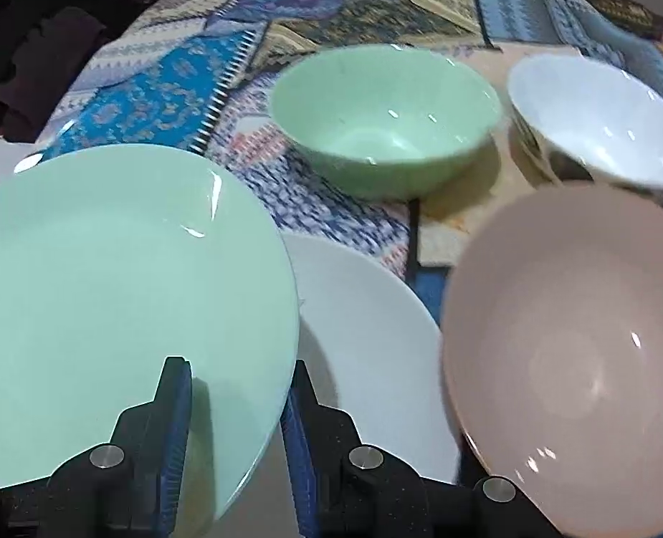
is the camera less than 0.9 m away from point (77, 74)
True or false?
True

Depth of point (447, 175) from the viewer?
0.232 m

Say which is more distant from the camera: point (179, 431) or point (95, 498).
Point (179, 431)

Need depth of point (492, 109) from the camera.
0.232 m

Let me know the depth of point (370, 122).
0.301 m

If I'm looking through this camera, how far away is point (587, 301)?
0.194 m

